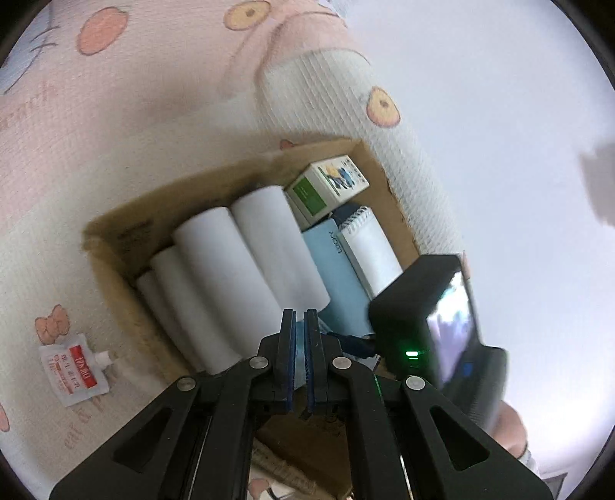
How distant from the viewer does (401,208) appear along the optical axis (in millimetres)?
306

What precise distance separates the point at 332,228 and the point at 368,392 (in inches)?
8.56

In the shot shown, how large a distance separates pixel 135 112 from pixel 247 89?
191 mm

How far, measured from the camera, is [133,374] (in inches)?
7.30

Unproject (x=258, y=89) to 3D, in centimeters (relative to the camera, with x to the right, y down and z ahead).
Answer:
(-7.6, -27.3, 31.3)

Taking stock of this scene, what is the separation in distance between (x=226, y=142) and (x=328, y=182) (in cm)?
20.5

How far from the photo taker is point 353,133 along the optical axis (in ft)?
0.949

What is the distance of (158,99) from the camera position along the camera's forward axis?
24.0 cm

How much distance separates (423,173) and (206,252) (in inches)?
11.96

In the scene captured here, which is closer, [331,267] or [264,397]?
[264,397]

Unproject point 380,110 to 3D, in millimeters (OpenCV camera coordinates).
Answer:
(103, -199, 269)

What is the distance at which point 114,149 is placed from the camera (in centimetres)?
21.4

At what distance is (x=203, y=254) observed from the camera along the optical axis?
5.41 inches

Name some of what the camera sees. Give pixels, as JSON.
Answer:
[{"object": "small red-and-white sachet", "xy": [75, 369]}, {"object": "box", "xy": [115, 246]}, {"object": "rolls", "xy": [231, 277]}]

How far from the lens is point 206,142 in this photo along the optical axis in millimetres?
315

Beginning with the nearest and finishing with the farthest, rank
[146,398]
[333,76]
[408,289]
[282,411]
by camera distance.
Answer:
[282,411] < [408,289] < [146,398] < [333,76]

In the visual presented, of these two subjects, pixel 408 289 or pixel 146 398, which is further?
pixel 146 398

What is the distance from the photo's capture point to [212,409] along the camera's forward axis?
5.9 centimetres
